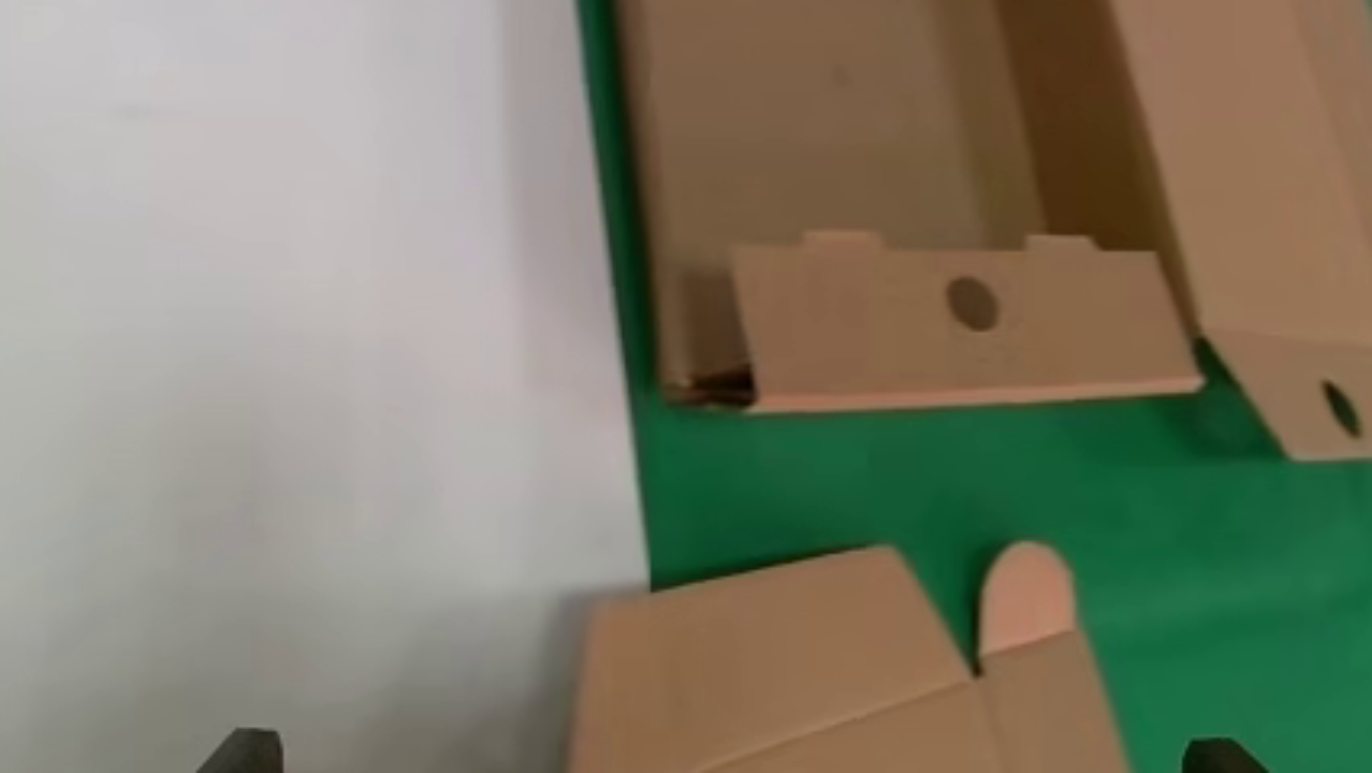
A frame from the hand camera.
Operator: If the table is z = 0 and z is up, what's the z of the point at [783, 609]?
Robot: ~0.7 inches
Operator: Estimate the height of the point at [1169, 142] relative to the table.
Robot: ~1.7 inches
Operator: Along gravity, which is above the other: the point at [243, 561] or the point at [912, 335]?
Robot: the point at [912, 335]
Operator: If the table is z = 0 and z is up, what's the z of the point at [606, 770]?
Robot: ~1.7 inches
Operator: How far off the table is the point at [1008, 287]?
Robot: ~1.7 inches
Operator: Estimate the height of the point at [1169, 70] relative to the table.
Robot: ~1.5 inches
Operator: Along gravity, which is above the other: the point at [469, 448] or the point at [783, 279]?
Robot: the point at [783, 279]
